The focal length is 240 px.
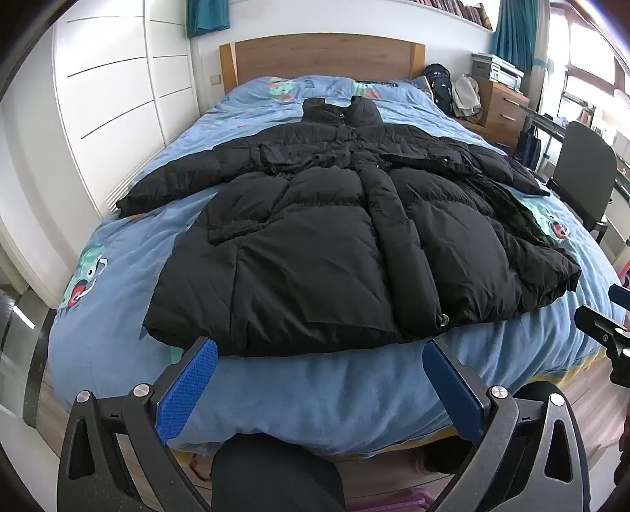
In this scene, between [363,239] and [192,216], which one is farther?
[192,216]

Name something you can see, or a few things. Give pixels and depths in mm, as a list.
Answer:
- large black puffer coat (323,236): 246 mm
- blue bed cover (315,398): 212 mm

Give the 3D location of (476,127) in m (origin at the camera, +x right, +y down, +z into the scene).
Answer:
(1.227, -1.086, 1.358)

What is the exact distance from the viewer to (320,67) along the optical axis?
1363 mm

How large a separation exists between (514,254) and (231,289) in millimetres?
371

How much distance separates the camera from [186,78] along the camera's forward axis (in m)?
1.212

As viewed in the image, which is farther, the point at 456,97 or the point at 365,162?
the point at 456,97

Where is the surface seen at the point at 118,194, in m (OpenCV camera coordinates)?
(-0.919, -0.329, 0.785)

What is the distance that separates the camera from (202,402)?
0.663 feet

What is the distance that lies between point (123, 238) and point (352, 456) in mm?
570

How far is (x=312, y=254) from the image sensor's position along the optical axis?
23.3 cm

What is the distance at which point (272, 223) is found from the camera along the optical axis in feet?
0.910

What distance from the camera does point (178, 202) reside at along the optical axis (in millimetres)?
439

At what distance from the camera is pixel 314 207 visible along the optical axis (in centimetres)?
29.4

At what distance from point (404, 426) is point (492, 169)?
1.934 feet

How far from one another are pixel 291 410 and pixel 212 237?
0.228 meters

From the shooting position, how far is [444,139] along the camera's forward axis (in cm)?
54.2
